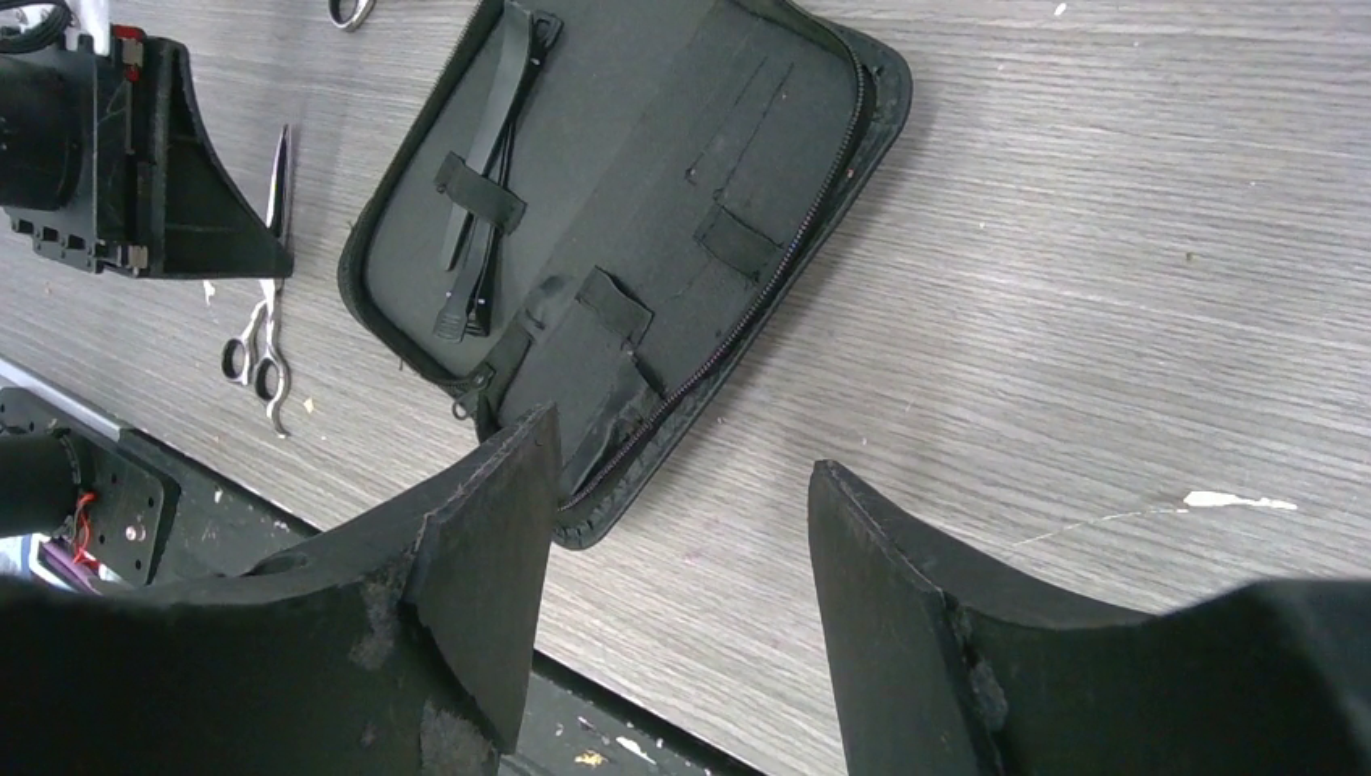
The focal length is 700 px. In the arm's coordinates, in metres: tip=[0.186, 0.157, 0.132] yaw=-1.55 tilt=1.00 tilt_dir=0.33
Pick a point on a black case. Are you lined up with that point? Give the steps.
Black case: pixel (712, 113)
Spot straight below the gripper: (821, 451)
Offset right in the picture ≈ -0.037 m
Offset up in the picture ≈ 0.128 m
Picture right, in the arm's axes = (cos(yaw), sin(yaw)) = (cos(-1.55), sin(-1.55)) = (0.021, -1.000)
Picture up, in the arm's axes = (-sin(yaw), cos(yaw)) = (1.000, 0.021)
Move = offset right × picture right + offset up × picture up = -0.037 × (0.021, -1.000) + 0.128 × (1.000, 0.021) = (0.127, 0.040) m
Target = tip + move = (0.186, 0.157) + (0.127, 0.040) = (0.313, 0.197) m
Length of the move = √(0.127² + 0.040²) = 0.133 m
Lined up (within 0.02 m)? 0.133 ≥ 0.02, so no
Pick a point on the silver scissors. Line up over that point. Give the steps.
Silver scissors: pixel (254, 362)
Spot straight below the gripper: (821, 451)
Offset right in the picture ≈ -0.320 m
Offset up in the picture ≈ 0.042 m
Picture right, in the arm's axes = (cos(yaw), sin(yaw)) = (cos(-1.55), sin(-1.55)) = (0.021, -1.000)
Picture up, in the arm's axes = (-sin(yaw), cos(yaw)) = (1.000, 0.021)
Move = offset right × picture right + offset up × picture up = -0.320 × (0.021, -1.000) + 0.042 × (1.000, 0.021) = (0.035, 0.321) m
Target = tip + move = (0.186, 0.157) + (0.035, 0.321) = (0.221, 0.478) m
Length of the move = √(0.035² + 0.321²) = 0.323 m
Already lined up (within 0.02 m)? 0.323 ≥ 0.02, so no
